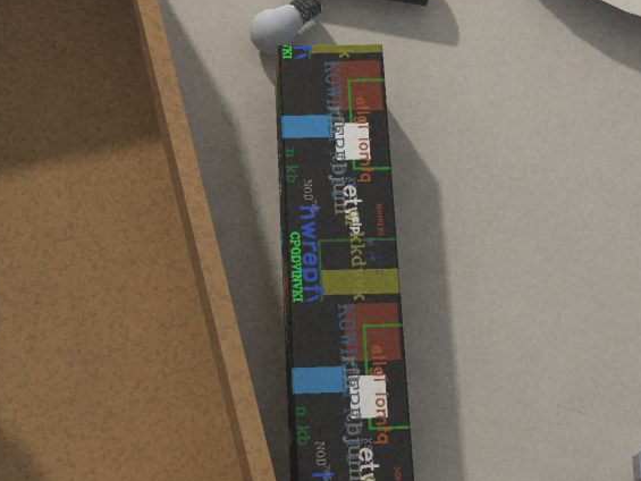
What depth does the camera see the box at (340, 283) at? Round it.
Approximately 46 centimeters.

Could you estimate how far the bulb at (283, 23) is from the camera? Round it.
Its depth is about 51 centimeters.

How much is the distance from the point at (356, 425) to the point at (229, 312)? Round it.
Estimated: 7 centimeters.

